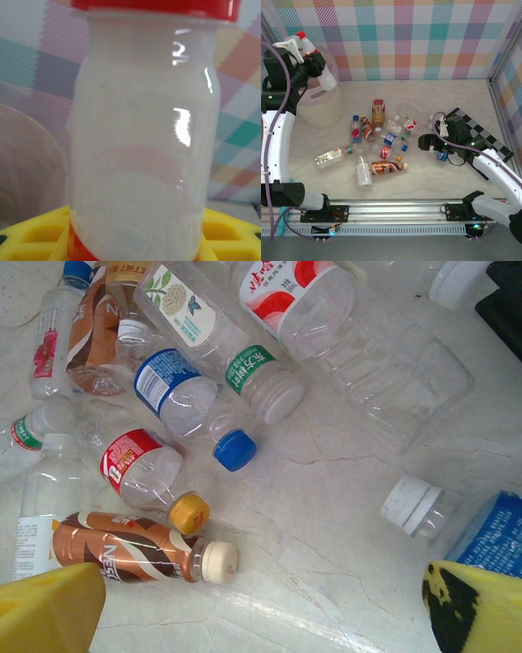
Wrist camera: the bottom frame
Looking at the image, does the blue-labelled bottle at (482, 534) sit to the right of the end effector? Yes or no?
yes
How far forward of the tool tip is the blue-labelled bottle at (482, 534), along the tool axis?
Roughly 0.051 m ahead of the tips.
